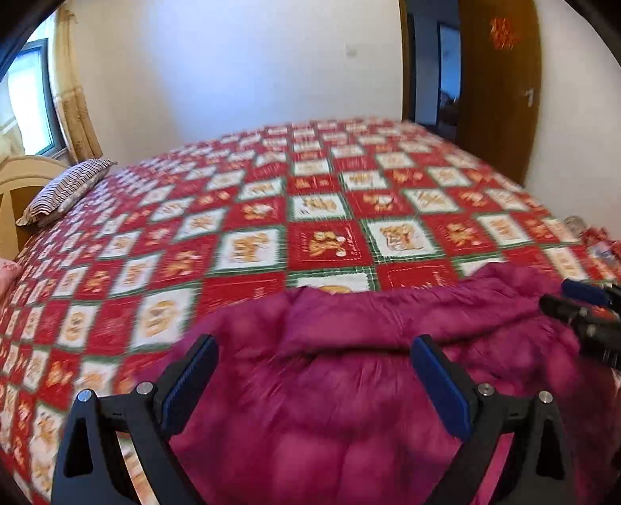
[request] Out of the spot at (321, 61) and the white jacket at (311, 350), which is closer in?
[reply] I'd need a view that shows the white jacket, and this one doesn't.
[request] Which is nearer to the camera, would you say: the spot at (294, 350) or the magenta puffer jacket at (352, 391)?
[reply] the magenta puffer jacket at (352, 391)
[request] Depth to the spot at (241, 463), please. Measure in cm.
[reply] 10.8 cm
